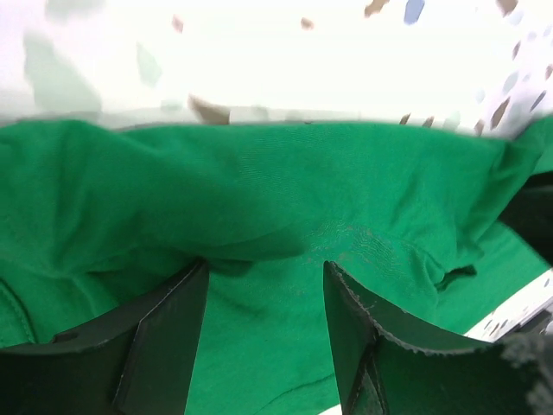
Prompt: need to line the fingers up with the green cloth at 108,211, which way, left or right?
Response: Left, as far as I can tell.

